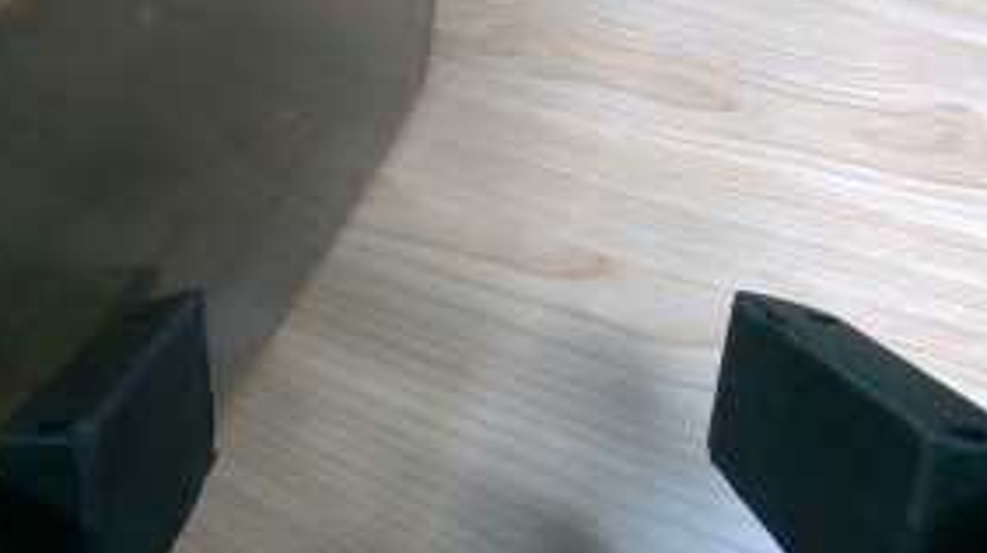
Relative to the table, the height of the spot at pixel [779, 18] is 0.000 m.
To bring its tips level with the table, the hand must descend 0.030 m.
